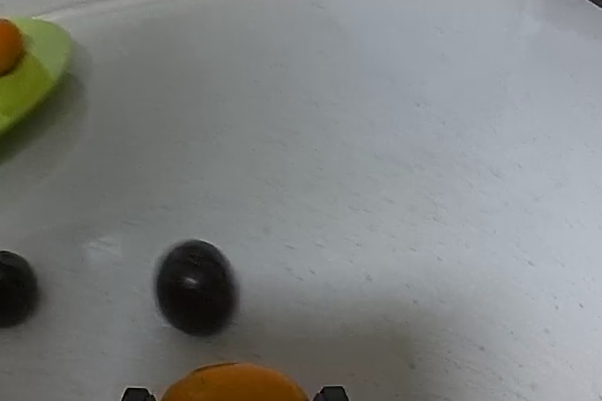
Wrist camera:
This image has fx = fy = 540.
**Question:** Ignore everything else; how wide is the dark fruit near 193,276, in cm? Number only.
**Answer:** 2.6

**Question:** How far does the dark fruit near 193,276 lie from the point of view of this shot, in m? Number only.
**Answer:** 0.169

